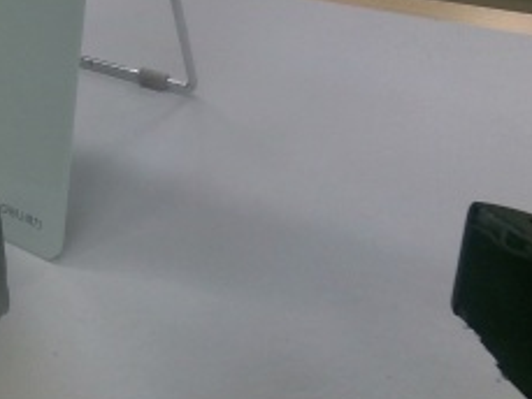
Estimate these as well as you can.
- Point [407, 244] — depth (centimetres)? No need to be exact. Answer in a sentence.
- The z-distance from the camera to point [407, 244] is 22 centimetres.
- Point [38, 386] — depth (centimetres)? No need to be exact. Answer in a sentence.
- From the viewpoint of this photo, point [38, 386] is 15 centimetres away.
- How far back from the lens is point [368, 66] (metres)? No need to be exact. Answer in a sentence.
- Point [368, 66] sits 0.34 metres from the camera.
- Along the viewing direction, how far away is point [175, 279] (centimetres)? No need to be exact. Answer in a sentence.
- The z-distance from the camera to point [175, 279] is 19 centimetres.
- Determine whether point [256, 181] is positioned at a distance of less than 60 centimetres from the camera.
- yes
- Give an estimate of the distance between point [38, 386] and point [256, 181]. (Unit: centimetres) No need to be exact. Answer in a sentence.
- The direct distance between point [38, 386] and point [256, 181] works out to 13 centimetres.
